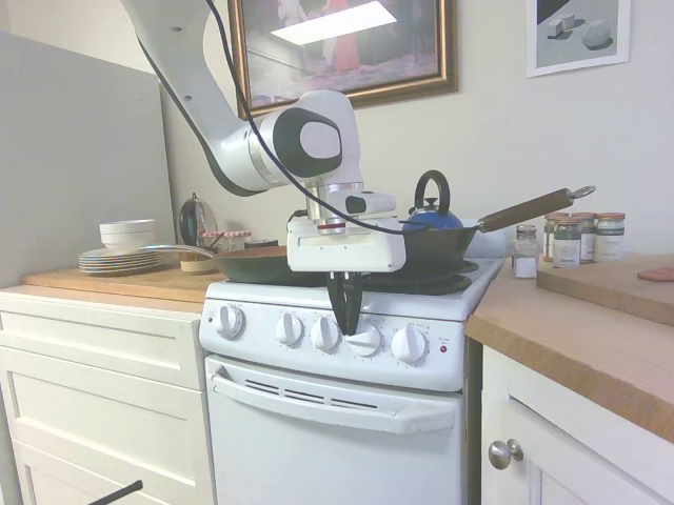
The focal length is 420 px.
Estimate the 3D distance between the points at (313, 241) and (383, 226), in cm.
13.4
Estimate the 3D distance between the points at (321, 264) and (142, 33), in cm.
36.1
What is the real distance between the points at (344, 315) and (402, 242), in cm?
14.2
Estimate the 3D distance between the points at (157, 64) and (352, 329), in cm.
43.0
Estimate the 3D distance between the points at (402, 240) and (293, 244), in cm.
18.2
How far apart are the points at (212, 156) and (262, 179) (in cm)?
8.6
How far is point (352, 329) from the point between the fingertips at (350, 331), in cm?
1.2
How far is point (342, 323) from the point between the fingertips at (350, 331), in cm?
2.0
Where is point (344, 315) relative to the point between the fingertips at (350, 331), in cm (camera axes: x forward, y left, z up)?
-1.3, 0.8, 2.7
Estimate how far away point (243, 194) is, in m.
0.59
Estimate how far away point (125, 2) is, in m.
0.42
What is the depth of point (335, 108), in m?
0.56
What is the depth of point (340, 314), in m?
0.62
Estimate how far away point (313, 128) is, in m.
0.50
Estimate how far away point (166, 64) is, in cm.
48.1
